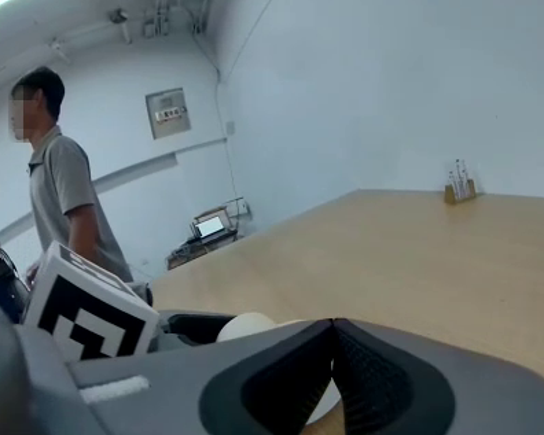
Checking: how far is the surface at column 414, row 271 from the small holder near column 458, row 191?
0.363 metres
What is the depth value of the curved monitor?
There isn't a curved monitor in this view.
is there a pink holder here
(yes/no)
no
